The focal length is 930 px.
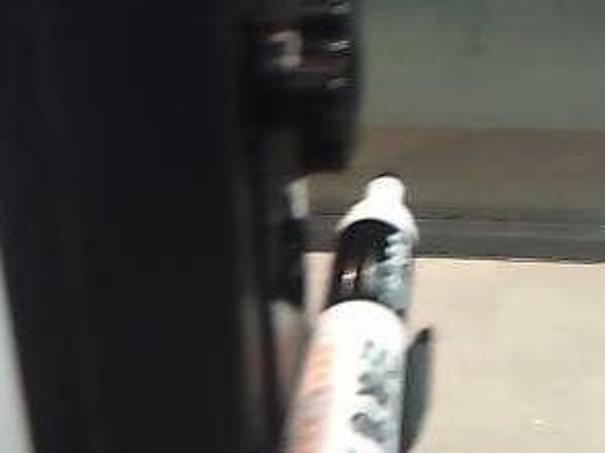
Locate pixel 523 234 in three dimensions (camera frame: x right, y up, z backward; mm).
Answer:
(448, -17, -1875)

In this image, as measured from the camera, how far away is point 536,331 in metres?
1.682

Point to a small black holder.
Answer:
[415,396]

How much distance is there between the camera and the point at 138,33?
0.092m

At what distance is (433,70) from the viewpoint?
5.832ft

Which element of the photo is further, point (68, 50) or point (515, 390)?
point (515, 390)

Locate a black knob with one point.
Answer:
[312, 74]

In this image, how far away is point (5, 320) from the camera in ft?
0.419

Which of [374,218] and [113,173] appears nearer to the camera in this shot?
[113,173]

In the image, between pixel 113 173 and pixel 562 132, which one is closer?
pixel 113 173

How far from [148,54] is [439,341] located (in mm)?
1615

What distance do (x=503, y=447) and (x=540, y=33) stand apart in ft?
2.520

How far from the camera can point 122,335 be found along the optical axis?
0.110 metres

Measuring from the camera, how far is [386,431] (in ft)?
0.405

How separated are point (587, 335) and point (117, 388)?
1653 millimetres

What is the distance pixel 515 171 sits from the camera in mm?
1848

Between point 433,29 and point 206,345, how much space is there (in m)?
1.697

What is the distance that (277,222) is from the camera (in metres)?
0.113

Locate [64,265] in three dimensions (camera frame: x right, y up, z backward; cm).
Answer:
(-2.8, -0.5, -11.1)
